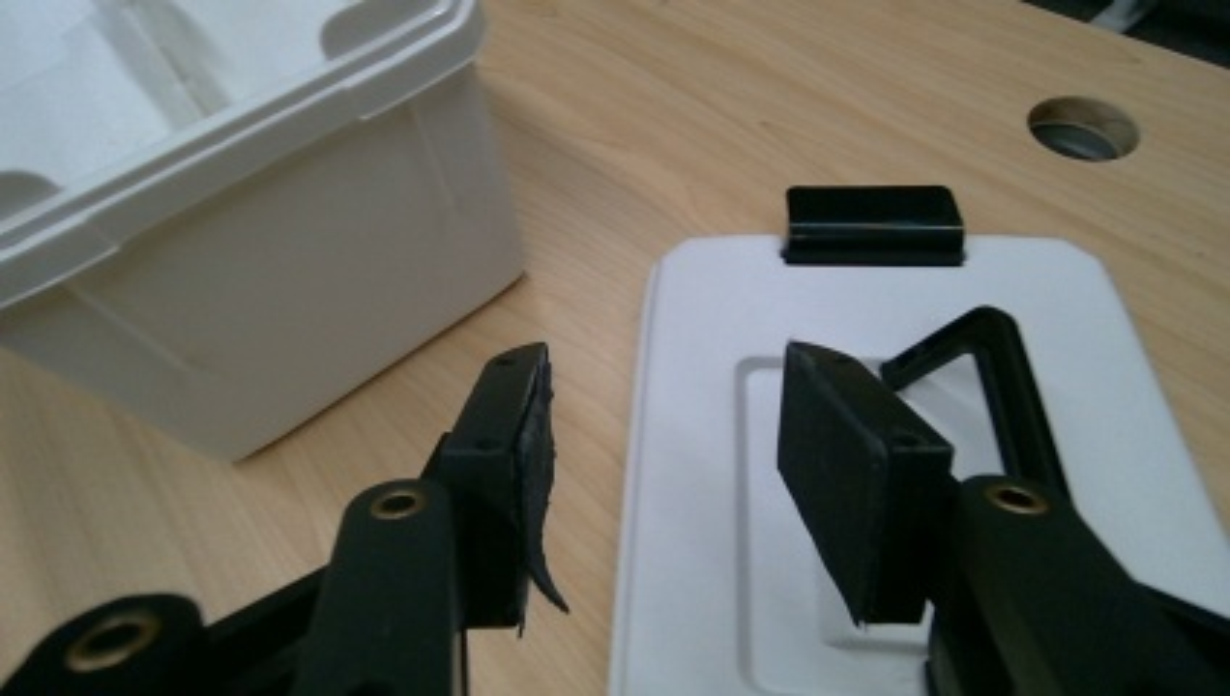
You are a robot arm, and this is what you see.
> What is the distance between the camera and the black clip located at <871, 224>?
About 24.2 centimeters
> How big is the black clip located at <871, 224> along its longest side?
About 6.5 centimeters
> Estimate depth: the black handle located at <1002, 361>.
About 17.6 centimeters
